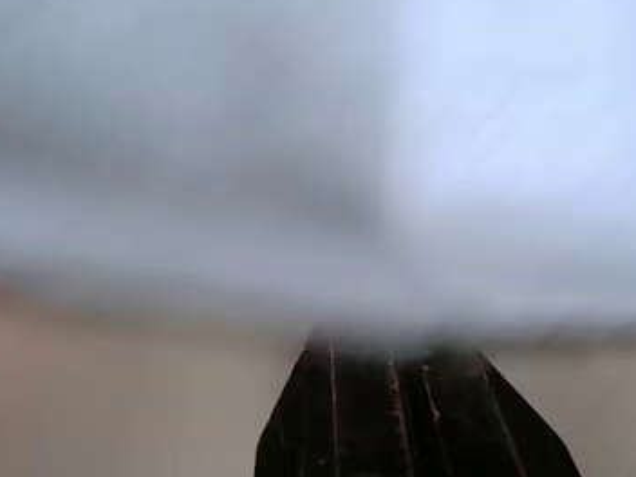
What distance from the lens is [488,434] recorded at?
6.7 cm

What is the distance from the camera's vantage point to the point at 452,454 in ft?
0.211

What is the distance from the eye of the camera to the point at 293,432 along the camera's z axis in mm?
68

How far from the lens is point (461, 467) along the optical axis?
0.063m

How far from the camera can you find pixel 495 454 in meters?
0.065
